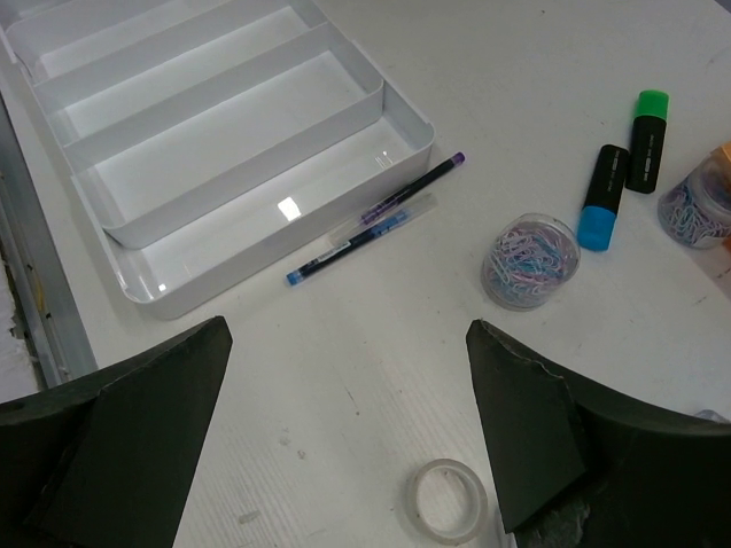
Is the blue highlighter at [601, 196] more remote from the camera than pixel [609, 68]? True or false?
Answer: False.
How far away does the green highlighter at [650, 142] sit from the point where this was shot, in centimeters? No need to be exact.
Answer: In camera coordinates, the green highlighter at [650, 142] has a depth of 39 centimeters.
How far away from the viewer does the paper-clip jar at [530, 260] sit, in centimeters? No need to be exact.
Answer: The range from the camera to the paper-clip jar at [530, 260] is 32 centimeters.
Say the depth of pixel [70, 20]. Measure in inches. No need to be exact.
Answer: Pixel [70, 20] has a depth from the camera of 18 inches.
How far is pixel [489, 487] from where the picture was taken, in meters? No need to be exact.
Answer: The estimated depth of pixel [489, 487] from the camera is 0.30 meters.
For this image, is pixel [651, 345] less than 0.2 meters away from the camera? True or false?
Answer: False.
